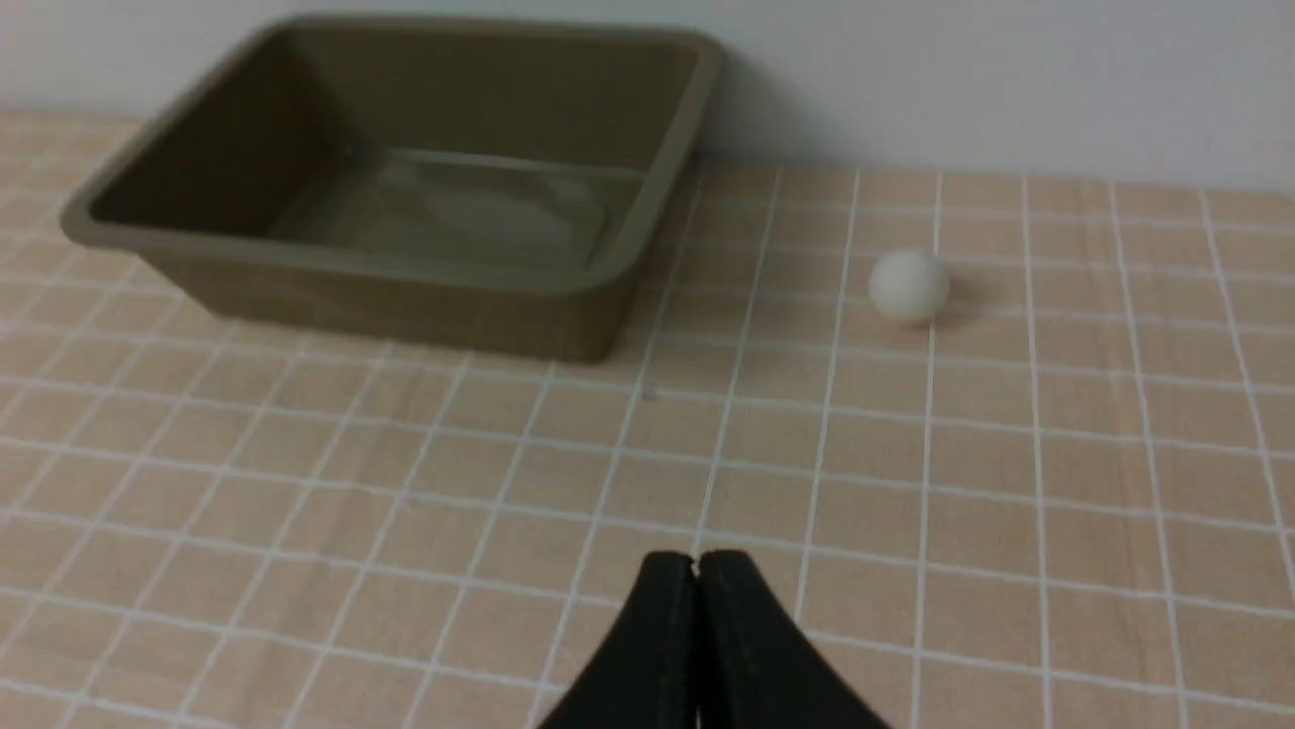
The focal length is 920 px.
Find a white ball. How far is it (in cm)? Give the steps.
Position in the image: (911, 279)
Endpoints: (871, 275), (946, 299)
Span in pixels = sqrt((946 - 871)^2 + (299 - 275)^2) = 79 px
Actual span ≈ 3.9 cm
Distance = focal length * actual span / span in pixels = 920 * 3.9 / 79 = 45.4 cm
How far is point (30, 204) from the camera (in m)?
0.63
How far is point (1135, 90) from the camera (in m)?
0.50
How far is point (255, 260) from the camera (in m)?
0.43
